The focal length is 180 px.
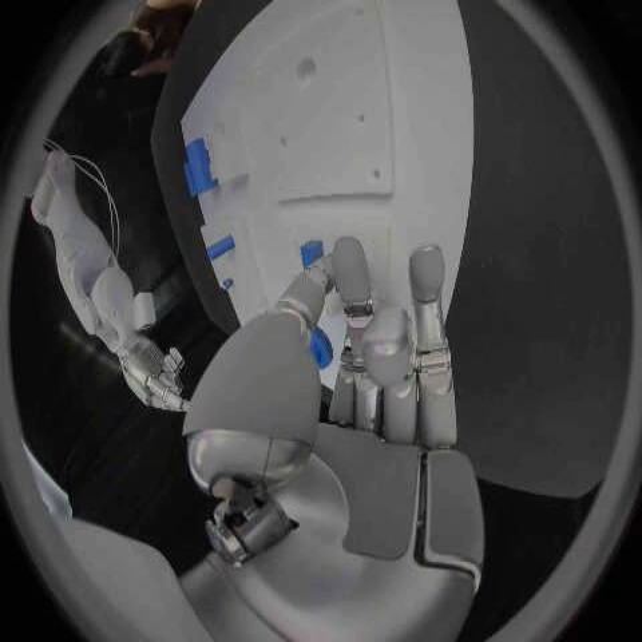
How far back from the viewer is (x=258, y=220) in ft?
0.637

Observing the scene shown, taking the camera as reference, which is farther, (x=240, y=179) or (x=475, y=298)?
(x=240, y=179)

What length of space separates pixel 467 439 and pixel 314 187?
29.4 cm

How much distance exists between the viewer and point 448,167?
81mm

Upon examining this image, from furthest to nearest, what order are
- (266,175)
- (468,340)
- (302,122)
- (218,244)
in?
(218,244) → (266,175) → (468,340) → (302,122)

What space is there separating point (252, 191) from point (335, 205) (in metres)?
0.110

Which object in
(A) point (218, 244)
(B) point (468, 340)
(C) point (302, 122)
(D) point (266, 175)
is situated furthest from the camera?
(A) point (218, 244)

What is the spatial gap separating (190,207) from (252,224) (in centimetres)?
24.4

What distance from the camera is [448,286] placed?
4.59 inches

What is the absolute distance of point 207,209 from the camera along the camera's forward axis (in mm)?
253

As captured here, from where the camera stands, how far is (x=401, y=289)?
14.0 cm

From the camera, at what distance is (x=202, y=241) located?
33.5 centimetres

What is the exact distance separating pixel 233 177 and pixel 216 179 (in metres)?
0.066

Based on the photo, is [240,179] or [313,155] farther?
[240,179]

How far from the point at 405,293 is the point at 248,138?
0.200 metres

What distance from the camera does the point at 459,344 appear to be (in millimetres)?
138

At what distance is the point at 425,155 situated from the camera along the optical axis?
0.280 ft

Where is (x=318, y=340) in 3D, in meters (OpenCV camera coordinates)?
(-0.006, 0.019, 0.217)

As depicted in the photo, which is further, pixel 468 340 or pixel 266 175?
pixel 266 175

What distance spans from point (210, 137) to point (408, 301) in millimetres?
268

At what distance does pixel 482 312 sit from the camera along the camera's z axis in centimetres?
11.4

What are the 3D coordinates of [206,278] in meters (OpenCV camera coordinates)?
(-0.312, -0.090, 0.422)

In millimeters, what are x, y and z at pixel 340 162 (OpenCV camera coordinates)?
(12, -90, 110)
